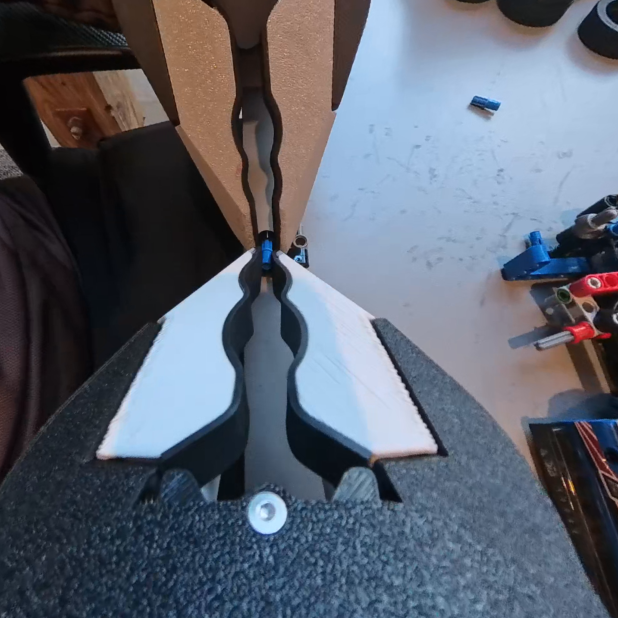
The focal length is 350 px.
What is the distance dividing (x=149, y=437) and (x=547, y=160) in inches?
9.68

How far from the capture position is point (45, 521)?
5.1 cm

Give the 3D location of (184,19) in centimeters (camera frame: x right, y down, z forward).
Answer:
(-4.4, -10.3, 11.2)

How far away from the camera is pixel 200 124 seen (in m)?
0.126

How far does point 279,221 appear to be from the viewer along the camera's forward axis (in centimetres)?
14.7

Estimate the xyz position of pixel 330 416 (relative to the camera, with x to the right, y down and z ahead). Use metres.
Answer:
(0.004, 0.021, 0.073)

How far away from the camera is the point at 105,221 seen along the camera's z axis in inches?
9.99

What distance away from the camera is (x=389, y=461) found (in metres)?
0.067

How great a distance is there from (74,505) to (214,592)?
0.028m

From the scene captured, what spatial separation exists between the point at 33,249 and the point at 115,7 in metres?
0.160

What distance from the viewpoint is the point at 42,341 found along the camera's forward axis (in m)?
0.179

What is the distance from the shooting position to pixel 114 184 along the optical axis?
263mm

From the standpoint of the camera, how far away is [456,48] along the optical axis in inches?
9.15

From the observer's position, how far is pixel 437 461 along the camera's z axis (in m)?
0.068

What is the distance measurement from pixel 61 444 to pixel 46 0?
0.944ft

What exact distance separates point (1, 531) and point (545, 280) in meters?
0.218

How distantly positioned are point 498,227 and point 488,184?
27 millimetres

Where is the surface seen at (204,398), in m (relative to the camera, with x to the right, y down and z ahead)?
(-0.023, 0.019, 0.073)
